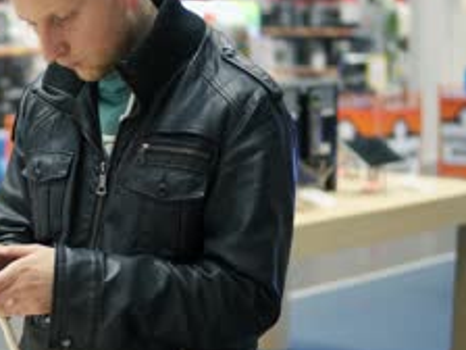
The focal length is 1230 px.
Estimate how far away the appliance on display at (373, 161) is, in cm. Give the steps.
Edges: (355, 136), (381, 187)
Physical size ≈ 25.3 cm
Size in the image = √((381 − 355)² + (187 − 136)²) = 57 px
Distance = focal length × physical size ÷ size in the image = 1230 × 25.3 ÷ 57 = 545.9 cm
